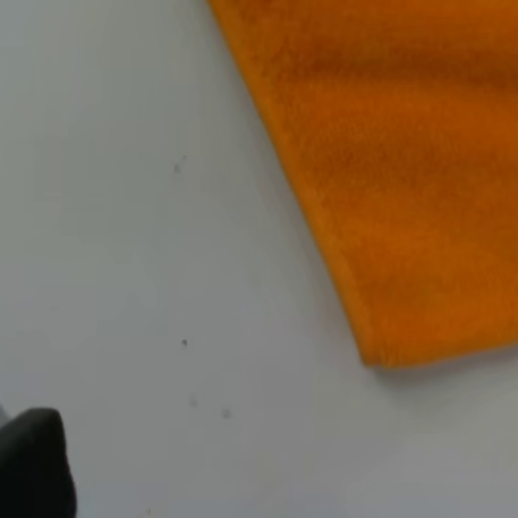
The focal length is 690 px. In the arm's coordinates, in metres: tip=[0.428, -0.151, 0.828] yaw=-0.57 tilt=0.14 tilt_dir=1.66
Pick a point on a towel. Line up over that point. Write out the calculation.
Towel: pixel (470, 127)
Spot straight below the gripper: (340, 270)
Gap right in the image: about 0.035 m
Gap up in the image: about 0.042 m
Image right, in the arm's axes = (cos(yaw), sin(yaw)) = (cos(-0.57), sin(-0.57)) = (0.842, -0.540)
Image up, in the arm's axes = (-sin(yaw), cos(yaw)) = (0.540, 0.842)
Move = gap right * image right + gap up * image up = 0.035 * (0.842, -0.540) + 0.042 * (0.540, 0.842) = (0.052, 0.016) m
Target = tip + move = (0.428, -0.151) + (0.052, 0.016) = (0.480, -0.135) m
Distance to move = sqrt(0.052^2 + 0.016^2) = 0.054 m
Lined up already (within 0.02 m)? 0.054 >= 0.02, so no
